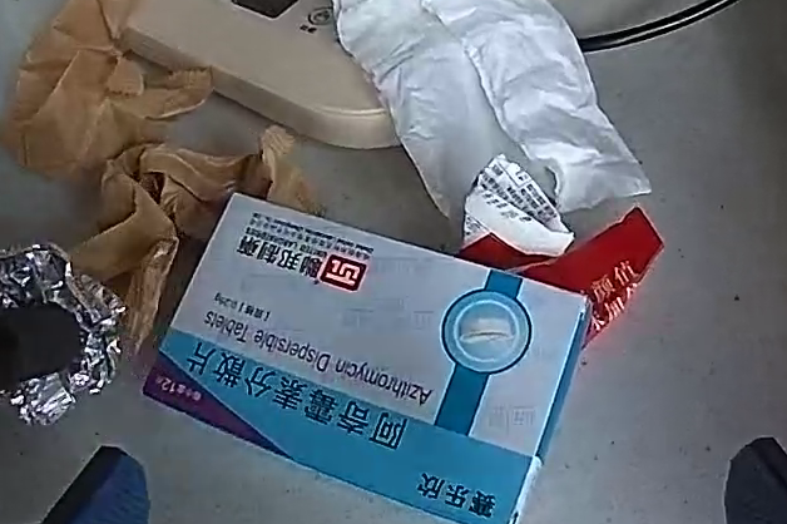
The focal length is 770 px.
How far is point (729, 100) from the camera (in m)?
0.272
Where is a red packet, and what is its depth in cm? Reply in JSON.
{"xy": [598, 270], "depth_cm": 21.1}
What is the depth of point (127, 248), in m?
0.215
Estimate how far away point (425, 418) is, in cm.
18.2
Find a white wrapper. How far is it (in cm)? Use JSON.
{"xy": [473, 63], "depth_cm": 24.0}
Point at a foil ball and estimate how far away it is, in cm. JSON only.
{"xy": [94, 331], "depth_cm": 19.0}
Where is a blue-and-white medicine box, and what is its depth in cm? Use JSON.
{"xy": [385, 364], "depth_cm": 18.9}
